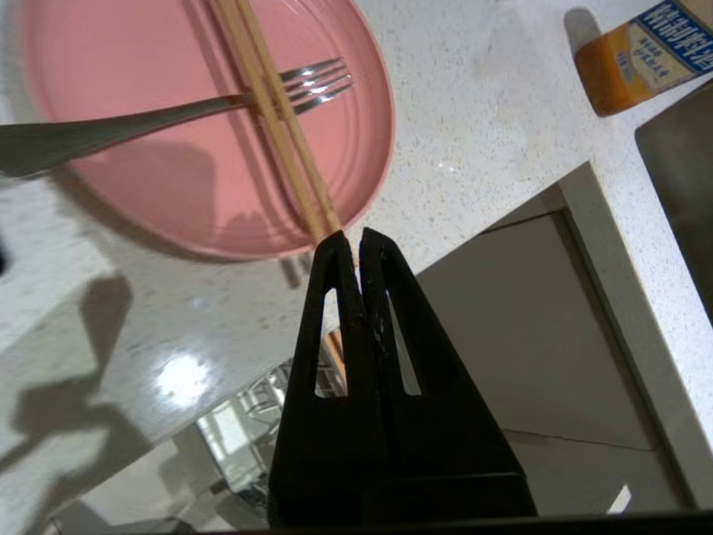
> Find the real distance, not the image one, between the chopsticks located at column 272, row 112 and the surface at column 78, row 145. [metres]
Approx. 0.096 metres
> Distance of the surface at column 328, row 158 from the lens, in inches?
Approx. 10.7 inches
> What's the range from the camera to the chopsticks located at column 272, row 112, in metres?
Approx. 0.251 metres
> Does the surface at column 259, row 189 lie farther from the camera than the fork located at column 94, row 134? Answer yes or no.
Yes
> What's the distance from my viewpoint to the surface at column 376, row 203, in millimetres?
Approx. 302 millimetres
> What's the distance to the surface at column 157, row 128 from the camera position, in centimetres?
Approx. 22.1 centimetres
